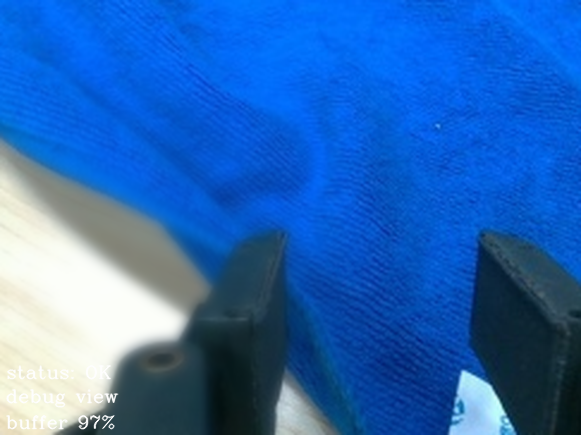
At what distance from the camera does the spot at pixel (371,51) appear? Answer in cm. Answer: 18.6 centimetres
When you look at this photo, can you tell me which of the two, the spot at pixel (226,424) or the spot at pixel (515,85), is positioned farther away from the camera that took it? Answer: the spot at pixel (515,85)
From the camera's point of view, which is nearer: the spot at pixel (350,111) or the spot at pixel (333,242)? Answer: the spot at pixel (333,242)
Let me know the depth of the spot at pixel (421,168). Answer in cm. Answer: 15.8 centimetres
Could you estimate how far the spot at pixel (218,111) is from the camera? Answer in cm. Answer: 16.7 centimetres
